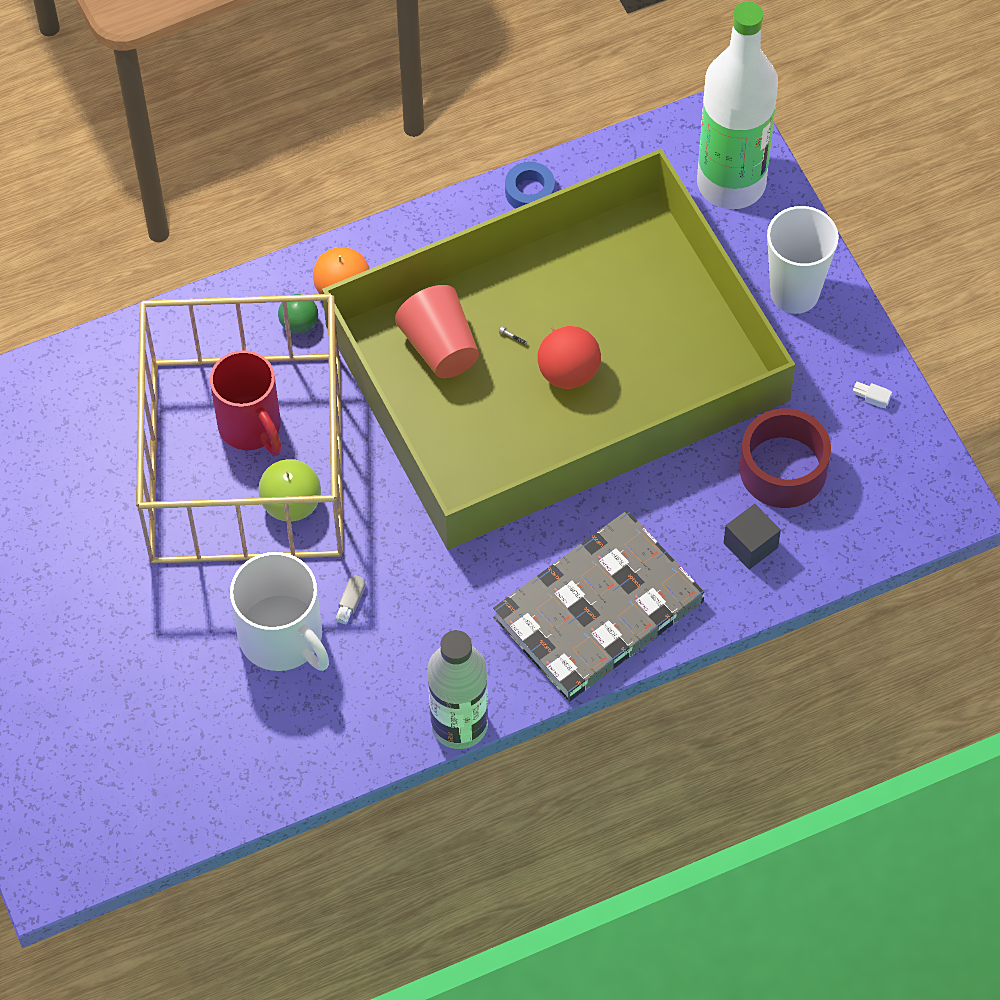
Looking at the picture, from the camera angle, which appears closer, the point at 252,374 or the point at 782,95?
the point at 252,374

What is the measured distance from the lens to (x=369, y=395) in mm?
3357

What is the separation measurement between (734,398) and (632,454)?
0.120 metres

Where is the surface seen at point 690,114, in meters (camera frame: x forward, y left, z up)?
(3.555, -0.211, 0.426)

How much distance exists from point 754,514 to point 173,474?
0.605 meters

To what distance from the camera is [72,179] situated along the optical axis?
435.6cm

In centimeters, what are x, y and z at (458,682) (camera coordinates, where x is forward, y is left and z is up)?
(307.4, 4.0, -17.5)

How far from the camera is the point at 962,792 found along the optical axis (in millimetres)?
2995

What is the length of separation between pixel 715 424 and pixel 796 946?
0.551m

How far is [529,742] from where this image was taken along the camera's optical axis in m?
3.959

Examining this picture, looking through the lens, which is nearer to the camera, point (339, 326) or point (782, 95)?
point (339, 326)

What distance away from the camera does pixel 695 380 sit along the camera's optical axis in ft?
11.127

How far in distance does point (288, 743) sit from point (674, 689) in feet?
2.949

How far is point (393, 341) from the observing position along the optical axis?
341.7 cm

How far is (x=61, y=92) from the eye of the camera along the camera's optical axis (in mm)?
4424

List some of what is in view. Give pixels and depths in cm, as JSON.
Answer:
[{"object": "mug", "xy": [246, 401], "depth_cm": 338.2}, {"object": "book", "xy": [598, 605], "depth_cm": 324.6}]

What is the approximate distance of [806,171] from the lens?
14.285 feet

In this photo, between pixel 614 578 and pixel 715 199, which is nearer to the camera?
pixel 614 578
